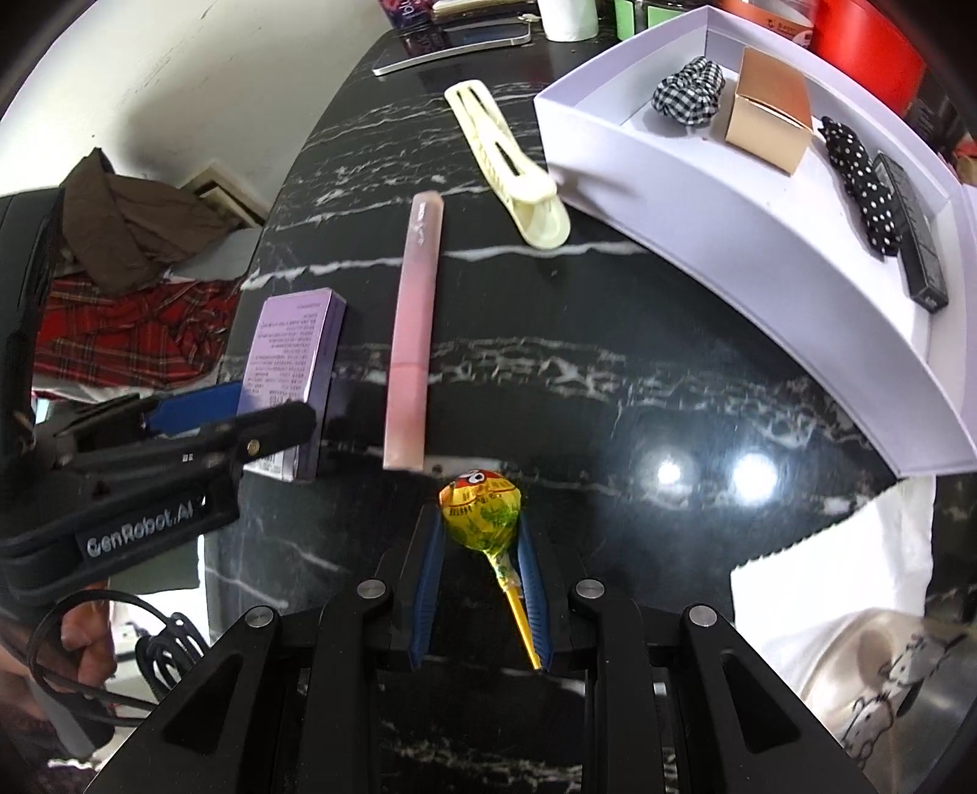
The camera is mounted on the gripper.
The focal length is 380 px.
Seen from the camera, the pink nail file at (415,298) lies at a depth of 15.0cm.
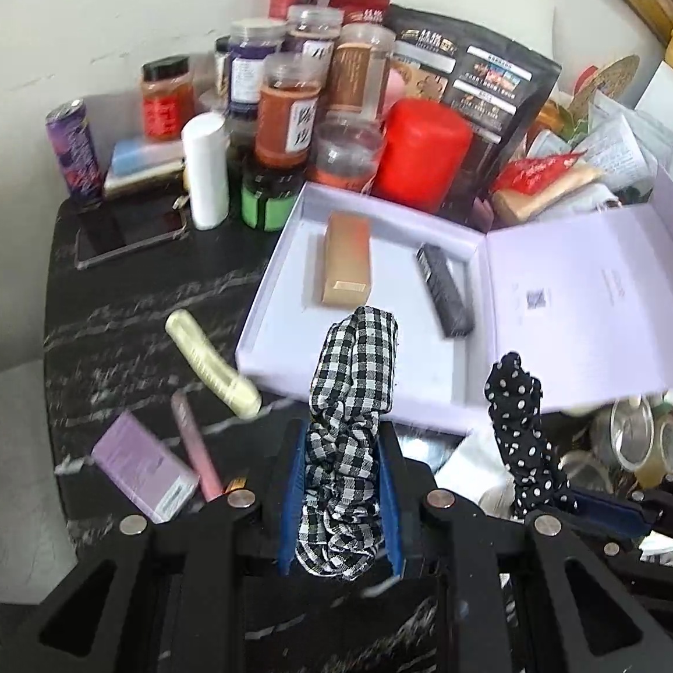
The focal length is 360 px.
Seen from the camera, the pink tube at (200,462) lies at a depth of 26.1cm.
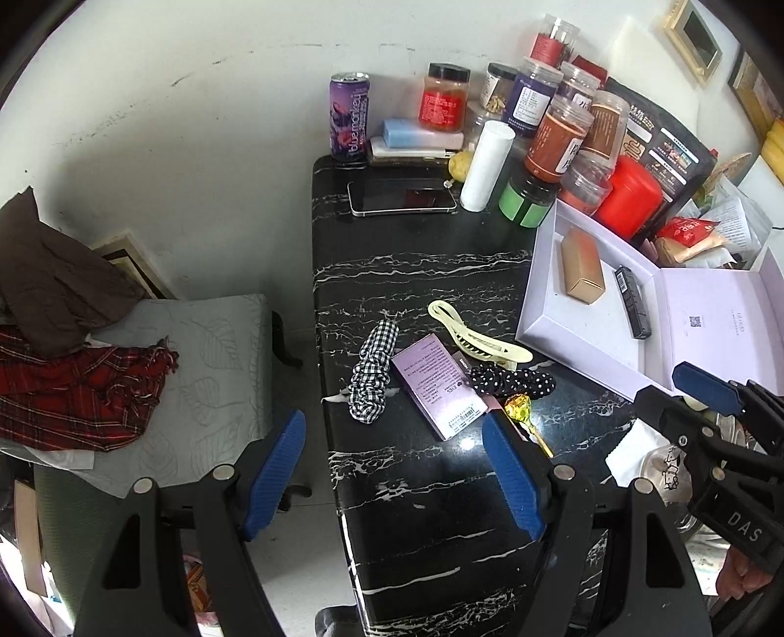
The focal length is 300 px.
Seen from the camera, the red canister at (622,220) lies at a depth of 34.1cm.
